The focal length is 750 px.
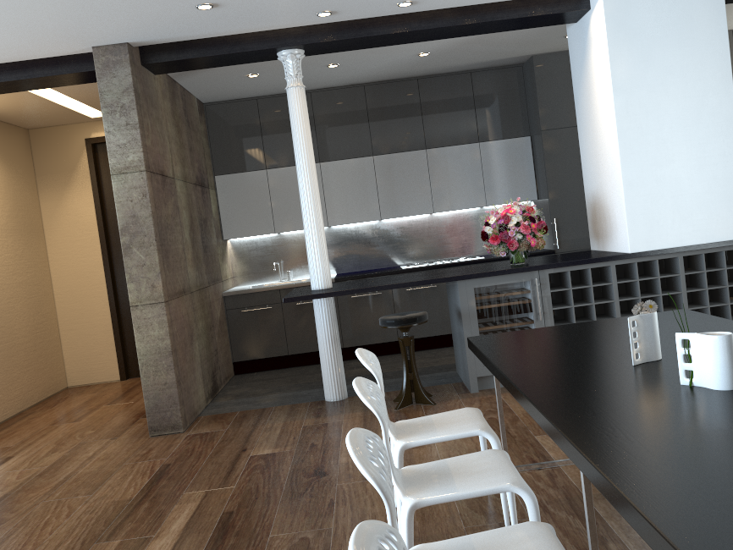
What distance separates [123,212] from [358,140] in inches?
131

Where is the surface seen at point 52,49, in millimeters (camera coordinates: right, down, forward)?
(-2332, -1674, 5600)

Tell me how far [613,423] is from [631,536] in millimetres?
1152

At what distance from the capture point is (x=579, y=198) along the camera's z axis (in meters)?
8.01

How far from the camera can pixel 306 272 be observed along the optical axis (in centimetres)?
882

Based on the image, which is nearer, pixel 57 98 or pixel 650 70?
pixel 650 70

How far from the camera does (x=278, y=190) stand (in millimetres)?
8398

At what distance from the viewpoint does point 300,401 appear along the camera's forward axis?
252 inches

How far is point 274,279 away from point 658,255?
451 cm

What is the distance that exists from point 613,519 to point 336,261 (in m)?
5.89

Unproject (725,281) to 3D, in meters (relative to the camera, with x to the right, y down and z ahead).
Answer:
(2.83, 0.05, 5.86)

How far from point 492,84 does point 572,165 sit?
1299 millimetres

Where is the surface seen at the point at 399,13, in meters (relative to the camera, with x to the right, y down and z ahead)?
(0.25, -2.02, 5.77)

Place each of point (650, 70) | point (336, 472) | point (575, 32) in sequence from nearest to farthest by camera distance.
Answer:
1. point (336, 472)
2. point (650, 70)
3. point (575, 32)

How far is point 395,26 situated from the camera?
595 cm

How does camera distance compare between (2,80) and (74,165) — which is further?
(74,165)

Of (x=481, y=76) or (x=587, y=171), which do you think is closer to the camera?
(x=587, y=171)

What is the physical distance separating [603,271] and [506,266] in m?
0.79

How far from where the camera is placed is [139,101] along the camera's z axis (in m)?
5.77

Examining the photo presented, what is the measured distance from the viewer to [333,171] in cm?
839

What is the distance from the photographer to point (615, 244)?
6079 mm

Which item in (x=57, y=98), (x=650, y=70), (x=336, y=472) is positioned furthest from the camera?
(x=57, y=98)

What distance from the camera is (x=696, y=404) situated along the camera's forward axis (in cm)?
224
